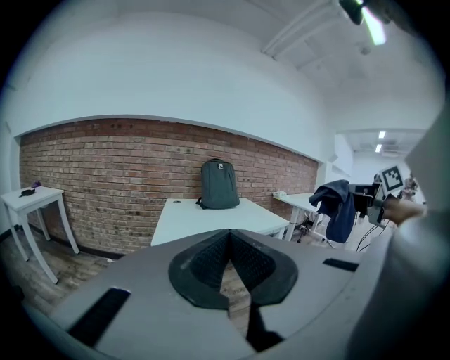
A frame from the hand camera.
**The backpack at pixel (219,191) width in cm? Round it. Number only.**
27

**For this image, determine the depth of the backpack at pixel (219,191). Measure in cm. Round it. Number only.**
76

